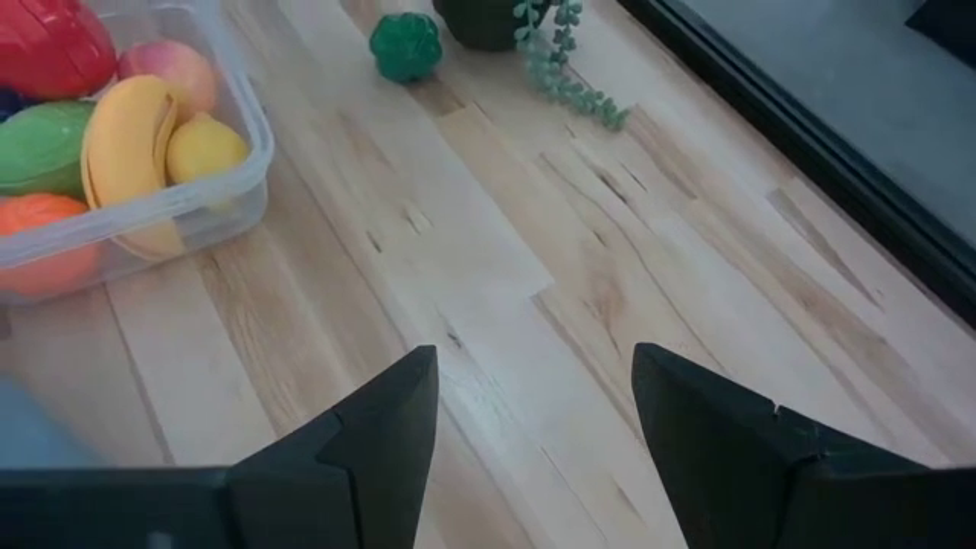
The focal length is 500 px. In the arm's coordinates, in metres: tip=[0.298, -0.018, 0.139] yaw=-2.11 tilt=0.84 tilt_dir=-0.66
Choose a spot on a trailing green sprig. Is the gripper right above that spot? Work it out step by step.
Trailing green sprig: pixel (546, 55)
Where the gripper would land: (467, 456)
Gap right in the image ≈ 0.051 m
Gap up in the image ≈ 0.285 m
Image right, in the arm's axes = (cos(yaw), sin(yaw)) = (cos(-2.11), sin(-2.11)) = (-0.513, -0.858)
Image up, in the arm's axes = (-sin(yaw), cos(yaw)) = (0.858, -0.513)
Move = gap right × image right + gap up × image up = 0.051 × (-0.513, -0.858) + 0.285 × (0.858, -0.513) = (0.218, -0.190) m
Goal = tip + move = (0.298, -0.018) + (0.218, -0.190) = (0.516, -0.208) m
Length of the move = √(0.218² + (-0.190)²) = 0.289 m
Lined up (within 0.02 m)? 0.289 ≥ 0.02, so no
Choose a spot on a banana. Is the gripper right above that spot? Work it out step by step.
Banana: pixel (133, 116)
Where the gripper would land: (467, 456)
Gap right in the image ≈ -0.178 m
Gap up in the image ≈ 0.150 m
Image right, in the arm's axes = (cos(yaw), sin(yaw)) = (cos(-2.11), sin(-2.11)) = (-0.513, -0.858)
Image up, in the arm's axes = (-sin(yaw), cos(yaw)) = (0.858, -0.513)
Move = gap right × image right + gap up × image up = -0.178 × (-0.513, -0.858) + 0.150 × (0.858, -0.513) = (0.220, 0.076) m
Goal = tip + move = (0.298, -0.018) + (0.220, 0.076) = (0.518, 0.058) m
Length of the move = √(0.220² + 0.076²) = 0.233 m
Lined up (within 0.02 m)? 0.233 ≥ 0.02, so no
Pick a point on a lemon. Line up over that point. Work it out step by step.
Lemon: pixel (208, 151)
Where the gripper would land: (467, 456)
Gap right in the image ≈ -0.149 m
Gap up in the image ≈ 0.147 m
Image right, in the arm's axes = (cos(yaw), sin(yaw)) = (cos(-2.11), sin(-2.11)) = (-0.513, -0.858)
Image up, in the arm's axes = (-sin(yaw), cos(yaw)) = (0.858, -0.513)
Move = gap right × image right + gap up × image up = -0.149 × (-0.513, -0.858) + 0.147 × (0.858, -0.513) = (0.203, 0.052) m
Goal = tip + move = (0.298, -0.018) + (0.203, 0.052) = (0.501, 0.034) m
Length of the move = √(0.203² + 0.052²) = 0.210 m
Lined up already (within 0.02 m)? 0.210 ≥ 0.02, so no
